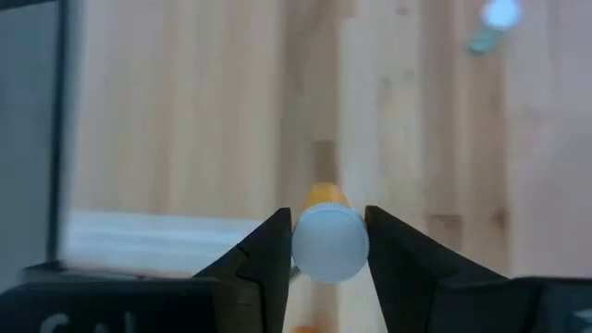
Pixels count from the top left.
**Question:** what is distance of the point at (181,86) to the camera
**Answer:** about 0.242 meters

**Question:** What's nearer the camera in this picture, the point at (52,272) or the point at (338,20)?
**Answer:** the point at (52,272)

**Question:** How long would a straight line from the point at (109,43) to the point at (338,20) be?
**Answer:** about 0.249 meters

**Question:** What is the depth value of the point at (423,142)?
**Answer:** about 0.330 meters

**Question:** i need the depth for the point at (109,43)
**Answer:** about 0.265 meters

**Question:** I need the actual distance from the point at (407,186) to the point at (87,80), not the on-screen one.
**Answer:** about 0.333 meters

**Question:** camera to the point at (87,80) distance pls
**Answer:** about 0.268 meters

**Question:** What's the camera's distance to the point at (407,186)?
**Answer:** about 0.331 meters

